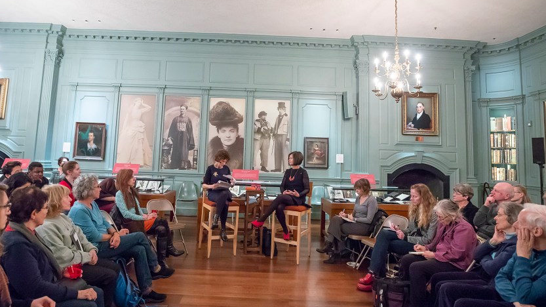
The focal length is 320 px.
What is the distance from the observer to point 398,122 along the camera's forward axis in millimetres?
8148

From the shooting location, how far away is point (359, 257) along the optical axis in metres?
4.38

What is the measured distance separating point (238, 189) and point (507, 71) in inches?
289

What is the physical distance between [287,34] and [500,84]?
218 inches

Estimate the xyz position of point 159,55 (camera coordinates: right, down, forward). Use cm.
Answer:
(-293, -253, 818)

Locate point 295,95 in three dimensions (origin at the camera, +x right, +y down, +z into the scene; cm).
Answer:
(55, -148, 825)

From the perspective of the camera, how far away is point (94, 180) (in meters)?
2.92

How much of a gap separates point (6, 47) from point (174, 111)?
4439 mm

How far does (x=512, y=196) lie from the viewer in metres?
3.74

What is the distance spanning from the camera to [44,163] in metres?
7.52

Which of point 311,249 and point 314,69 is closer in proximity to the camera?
point 311,249

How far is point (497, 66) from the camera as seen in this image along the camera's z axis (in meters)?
8.56

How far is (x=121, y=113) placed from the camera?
7987 mm

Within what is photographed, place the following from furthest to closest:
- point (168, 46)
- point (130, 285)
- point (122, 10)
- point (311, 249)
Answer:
point (168, 46)
point (122, 10)
point (311, 249)
point (130, 285)

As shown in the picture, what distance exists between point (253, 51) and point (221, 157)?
4111mm

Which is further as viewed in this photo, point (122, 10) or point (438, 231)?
point (122, 10)

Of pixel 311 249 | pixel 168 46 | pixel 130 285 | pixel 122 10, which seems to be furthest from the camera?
pixel 168 46

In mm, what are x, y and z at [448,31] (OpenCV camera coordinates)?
(4111, -2875, 7791)

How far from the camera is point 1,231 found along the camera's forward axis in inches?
93.9

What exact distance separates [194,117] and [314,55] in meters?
3.49

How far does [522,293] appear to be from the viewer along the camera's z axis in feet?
6.72

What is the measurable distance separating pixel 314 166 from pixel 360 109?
1.81m

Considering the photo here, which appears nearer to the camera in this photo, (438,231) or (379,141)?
(438,231)
